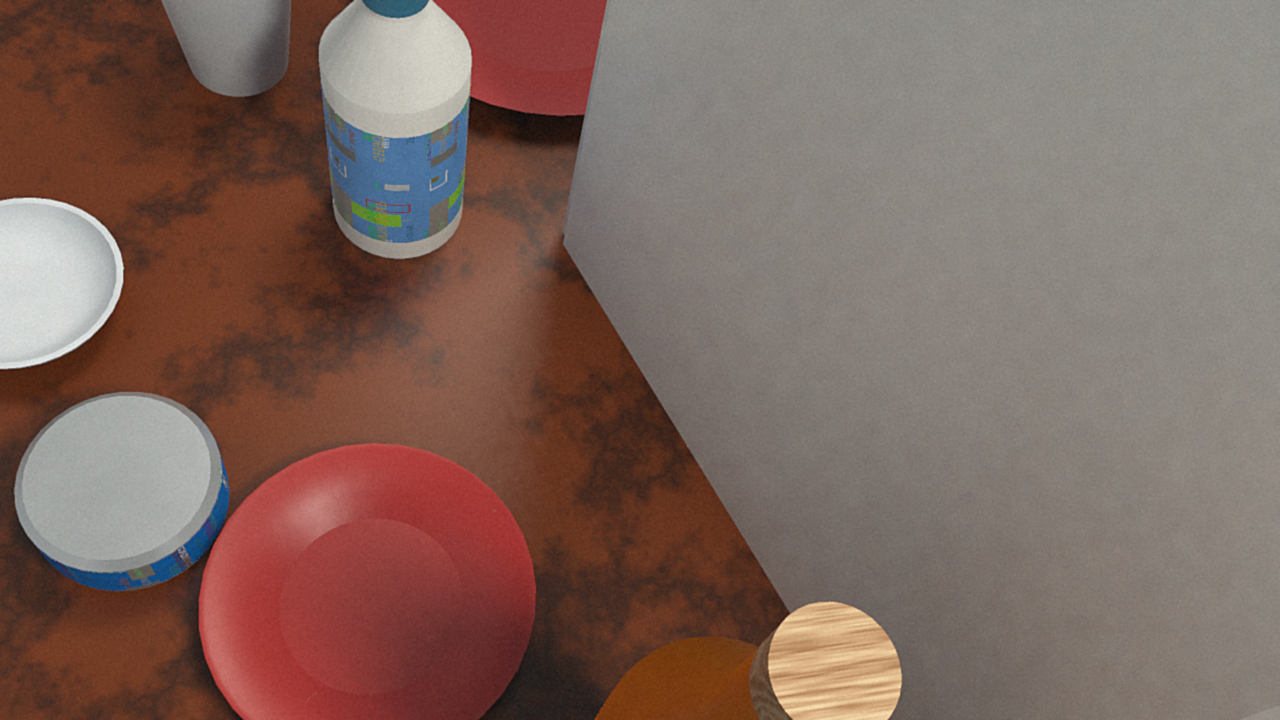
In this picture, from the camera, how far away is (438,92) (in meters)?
0.54

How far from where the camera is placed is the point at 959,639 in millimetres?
454

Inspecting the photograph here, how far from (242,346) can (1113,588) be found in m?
0.42

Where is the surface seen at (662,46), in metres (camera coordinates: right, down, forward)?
(0.009, -0.124, 0.479)

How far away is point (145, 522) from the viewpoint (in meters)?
0.52

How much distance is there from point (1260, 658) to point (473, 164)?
1.570ft

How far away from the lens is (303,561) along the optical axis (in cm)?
55.4

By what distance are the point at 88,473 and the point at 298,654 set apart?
0.12 m

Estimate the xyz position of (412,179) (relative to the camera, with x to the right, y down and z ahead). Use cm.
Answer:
(-10.9, -8.7, 58.2)

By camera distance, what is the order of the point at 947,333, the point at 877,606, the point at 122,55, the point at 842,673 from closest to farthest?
the point at 842,673 → the point at 947,333 → the point at 877,606 → the point at 122,55

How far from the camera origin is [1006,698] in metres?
0.44

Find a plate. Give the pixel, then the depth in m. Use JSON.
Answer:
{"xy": [367, 591], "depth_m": 0.552}

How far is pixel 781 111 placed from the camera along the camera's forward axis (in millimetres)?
422

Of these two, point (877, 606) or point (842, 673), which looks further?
point (877, 606)

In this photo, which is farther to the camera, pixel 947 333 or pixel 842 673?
pixel 947 333

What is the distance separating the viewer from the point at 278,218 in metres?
0.64

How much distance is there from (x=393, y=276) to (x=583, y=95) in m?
0.16

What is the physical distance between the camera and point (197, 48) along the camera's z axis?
0.64m
